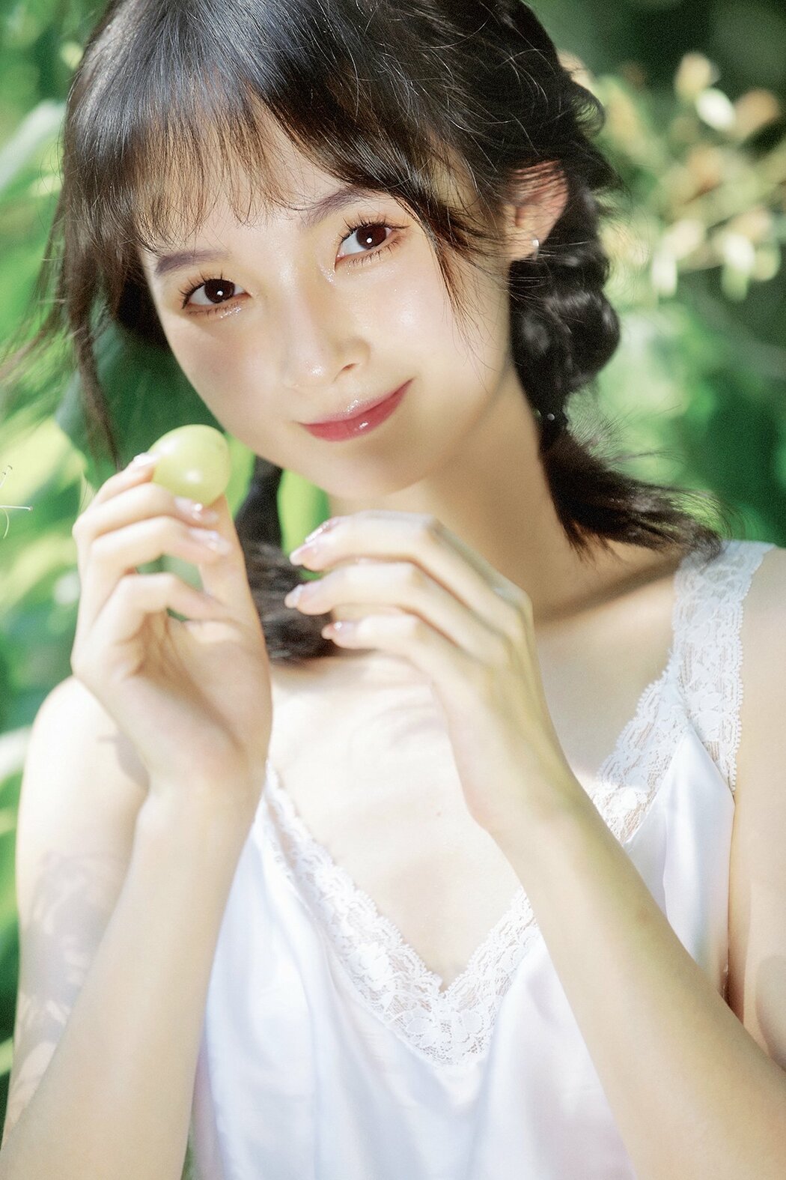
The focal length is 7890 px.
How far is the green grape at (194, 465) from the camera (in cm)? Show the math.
Edges: (148, 454), (230, 454)
Actual size: about 3.0 cm
Size in pixels = 230 - 148 = 82 px
Depth = focal length * actual size / size in pixels = 7890 * 3.0 / 82 = 288.7 cm
